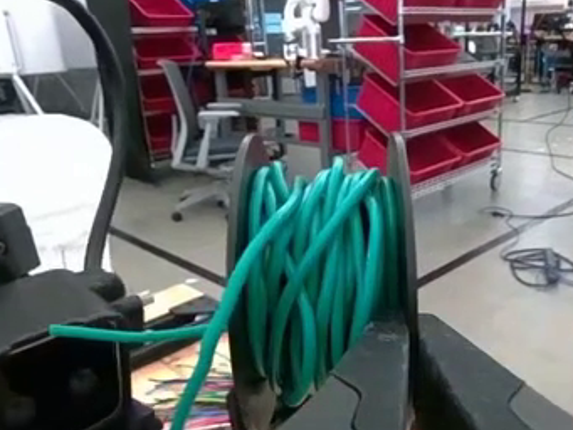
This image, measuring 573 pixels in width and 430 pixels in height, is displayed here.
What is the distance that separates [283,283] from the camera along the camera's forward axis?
0.110m

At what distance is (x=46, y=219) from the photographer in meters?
1.853

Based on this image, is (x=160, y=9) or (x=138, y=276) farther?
(x=160, y=9)

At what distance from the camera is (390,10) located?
2903 millimetres

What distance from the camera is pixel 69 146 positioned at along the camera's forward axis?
1.865 m

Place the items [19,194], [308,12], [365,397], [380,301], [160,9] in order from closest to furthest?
1. [365,397]
2. [380,301]
3. [19,194]
4. [308,12]
5. [160,9]

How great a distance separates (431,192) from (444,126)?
46.1 cm

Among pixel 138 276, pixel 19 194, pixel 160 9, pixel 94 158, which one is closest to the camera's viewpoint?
pixel 19 194

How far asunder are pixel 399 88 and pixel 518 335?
1610mm

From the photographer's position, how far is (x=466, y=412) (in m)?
0.064

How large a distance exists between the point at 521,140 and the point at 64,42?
3995mm

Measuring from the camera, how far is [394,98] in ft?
10.161

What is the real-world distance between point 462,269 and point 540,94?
385.6 centimetres

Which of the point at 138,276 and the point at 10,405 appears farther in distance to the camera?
the point at 138,276

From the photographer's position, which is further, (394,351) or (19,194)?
(19,194)

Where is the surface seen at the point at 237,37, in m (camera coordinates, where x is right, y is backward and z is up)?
(-0.376, -4.567, 1.433)

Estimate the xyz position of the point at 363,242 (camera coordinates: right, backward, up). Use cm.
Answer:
(1.5, -10.6, -0.5)

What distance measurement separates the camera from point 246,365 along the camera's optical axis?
110mm

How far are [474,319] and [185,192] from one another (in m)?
2.808

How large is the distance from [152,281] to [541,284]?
1.956 meters

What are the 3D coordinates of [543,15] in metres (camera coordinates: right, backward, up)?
(2.513, -5.110, 1.954)

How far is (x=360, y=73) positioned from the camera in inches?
132.84

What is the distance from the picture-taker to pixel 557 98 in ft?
18.096
